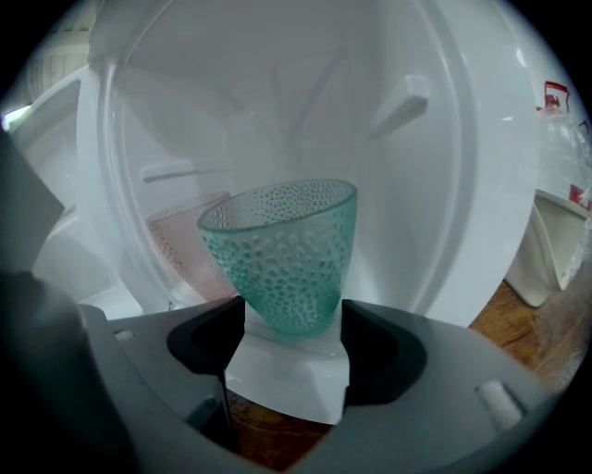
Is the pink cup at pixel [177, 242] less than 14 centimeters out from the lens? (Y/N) Y
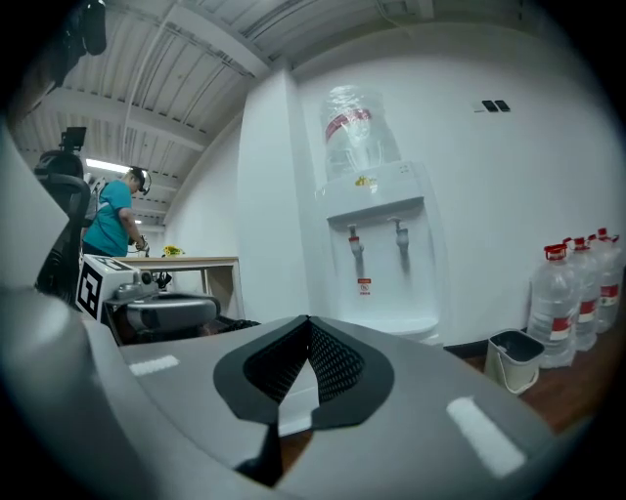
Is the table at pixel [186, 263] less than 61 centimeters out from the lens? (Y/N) N
